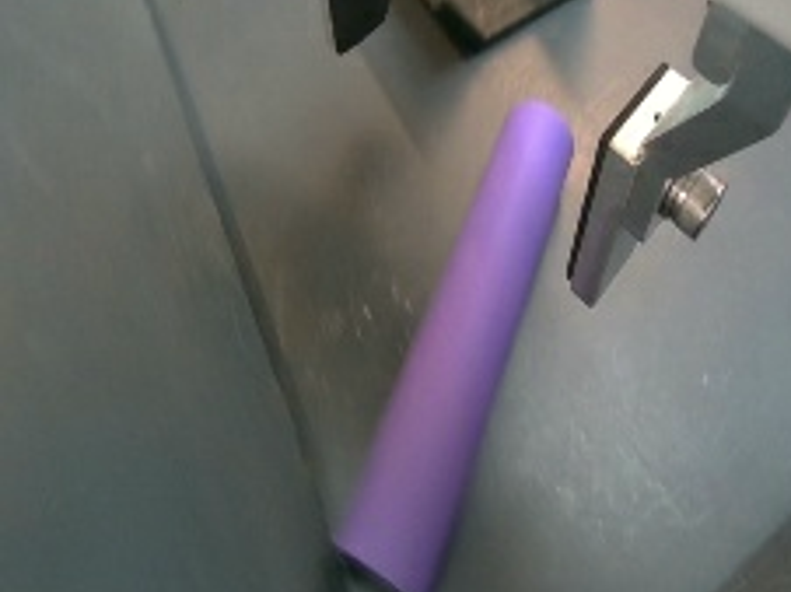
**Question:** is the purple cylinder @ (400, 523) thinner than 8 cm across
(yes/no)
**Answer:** yes

